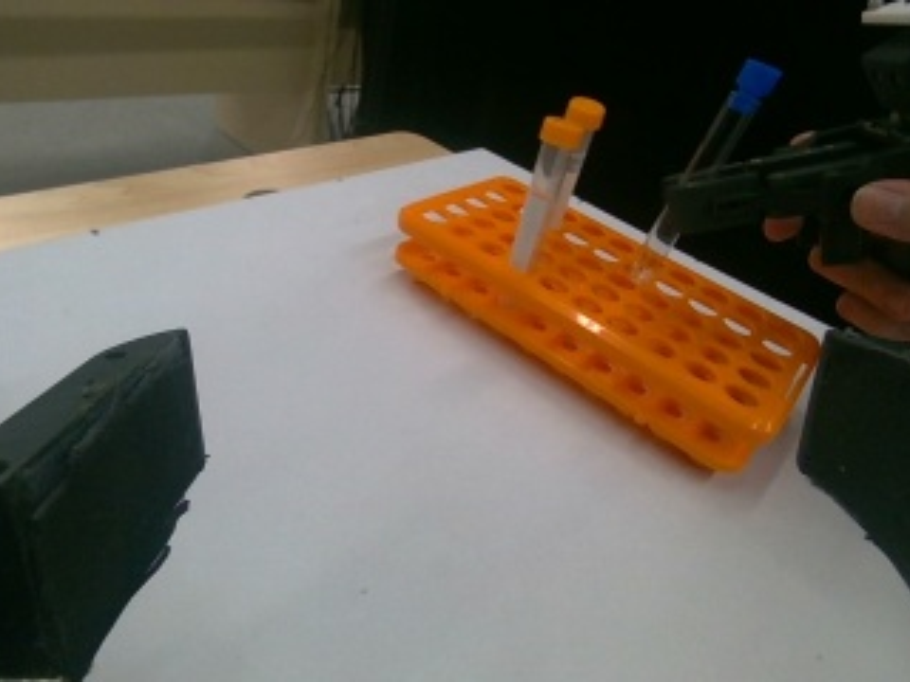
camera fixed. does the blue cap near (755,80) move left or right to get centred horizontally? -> left
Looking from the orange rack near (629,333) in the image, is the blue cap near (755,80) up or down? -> up
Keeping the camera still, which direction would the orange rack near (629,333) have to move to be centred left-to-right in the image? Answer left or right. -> left
